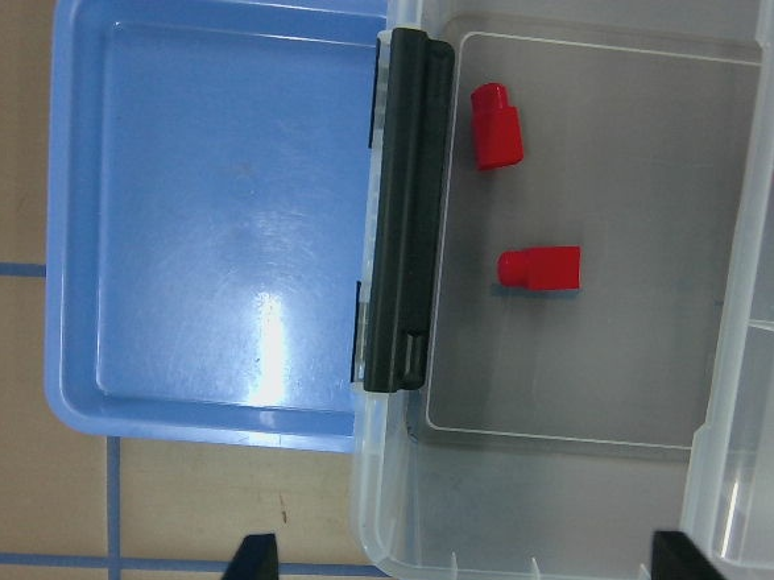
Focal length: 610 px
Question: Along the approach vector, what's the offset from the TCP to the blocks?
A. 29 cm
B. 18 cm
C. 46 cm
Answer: A. 29 cm

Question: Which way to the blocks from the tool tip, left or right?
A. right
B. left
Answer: A. right

